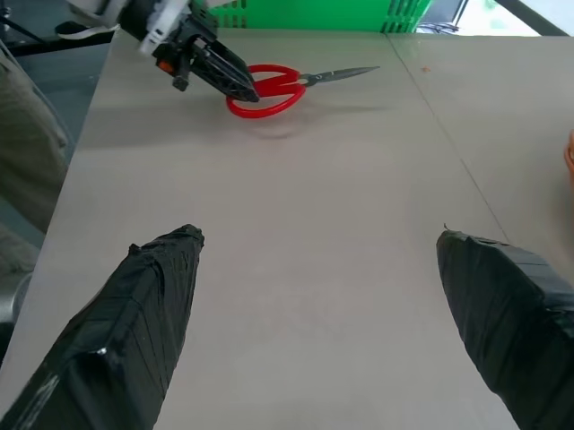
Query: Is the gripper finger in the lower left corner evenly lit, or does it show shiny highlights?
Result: It shows shiny highlights
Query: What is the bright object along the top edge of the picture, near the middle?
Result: A green plastic basket or crate
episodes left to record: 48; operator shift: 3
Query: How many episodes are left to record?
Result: 48 episodes
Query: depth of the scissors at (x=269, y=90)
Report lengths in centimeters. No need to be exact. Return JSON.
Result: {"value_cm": 39}
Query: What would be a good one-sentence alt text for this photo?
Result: A robot's wrist camera looks across a pale tabletop, with a second gripper by a pair of red-handled scissors.
